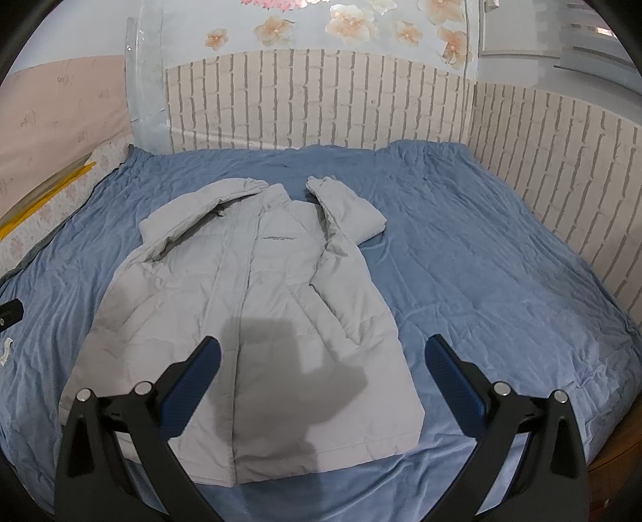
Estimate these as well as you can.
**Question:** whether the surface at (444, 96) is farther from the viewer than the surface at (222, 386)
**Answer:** yes

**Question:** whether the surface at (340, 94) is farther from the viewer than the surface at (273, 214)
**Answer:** yes

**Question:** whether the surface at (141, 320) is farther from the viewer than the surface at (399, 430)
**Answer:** yes

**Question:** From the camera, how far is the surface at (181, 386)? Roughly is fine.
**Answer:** approximately 6 cm

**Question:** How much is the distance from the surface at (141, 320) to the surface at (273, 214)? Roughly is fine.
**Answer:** approximately 39 cm

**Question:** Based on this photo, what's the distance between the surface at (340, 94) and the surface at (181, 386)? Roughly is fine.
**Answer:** approximately 140 cm

